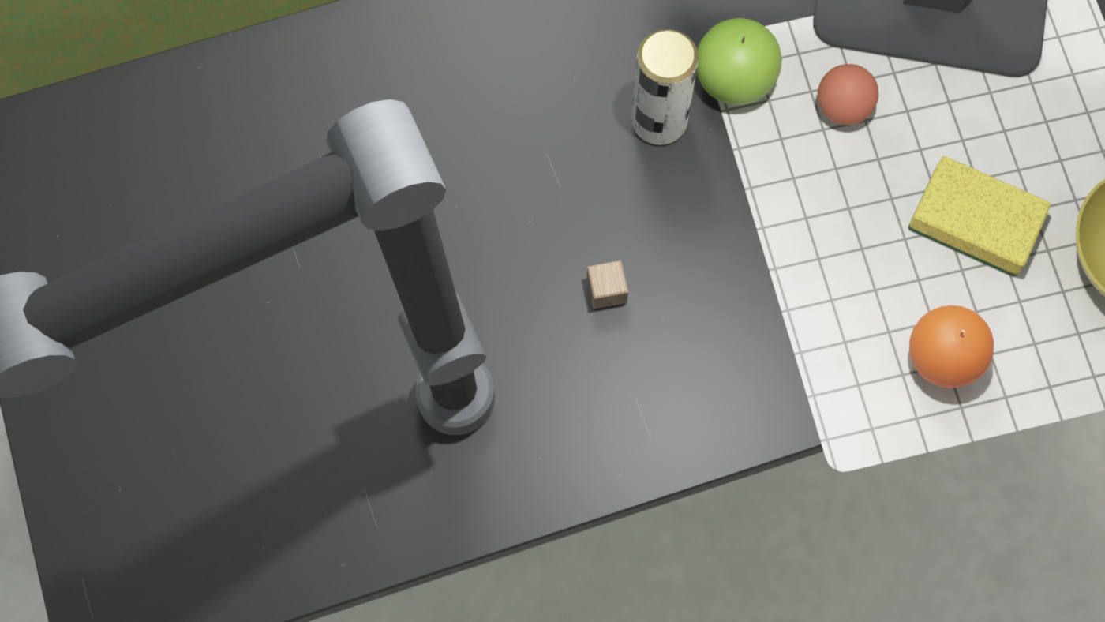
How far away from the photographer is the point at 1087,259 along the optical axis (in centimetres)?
141.6

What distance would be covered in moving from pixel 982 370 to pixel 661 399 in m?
0.28

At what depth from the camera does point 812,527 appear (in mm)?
2161

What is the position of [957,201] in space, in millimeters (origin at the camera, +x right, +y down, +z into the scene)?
(368, -100, 1421)

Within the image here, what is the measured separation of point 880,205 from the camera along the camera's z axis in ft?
4.77

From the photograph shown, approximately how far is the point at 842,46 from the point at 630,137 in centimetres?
22.6

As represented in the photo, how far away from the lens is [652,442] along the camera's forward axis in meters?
1.38

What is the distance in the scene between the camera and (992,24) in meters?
1.50

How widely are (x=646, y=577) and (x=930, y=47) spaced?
923 millimetres

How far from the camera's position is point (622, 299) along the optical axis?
1412 mm

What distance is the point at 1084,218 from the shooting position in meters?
1.41

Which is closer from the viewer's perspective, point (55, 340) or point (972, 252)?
point (55, 340)

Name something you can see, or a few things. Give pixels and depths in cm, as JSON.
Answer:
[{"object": "ball", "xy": [848, 94], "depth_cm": 143.2}, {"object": "sponge", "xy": [979, 216], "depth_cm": 141.6}]

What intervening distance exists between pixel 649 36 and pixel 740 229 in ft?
0.67

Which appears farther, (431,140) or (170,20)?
(170,20)

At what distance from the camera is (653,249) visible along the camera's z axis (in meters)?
1.44

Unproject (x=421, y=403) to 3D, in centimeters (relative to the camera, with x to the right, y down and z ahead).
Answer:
(-11.4, 8.1, 136.1)

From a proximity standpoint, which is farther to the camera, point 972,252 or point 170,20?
point 170,20
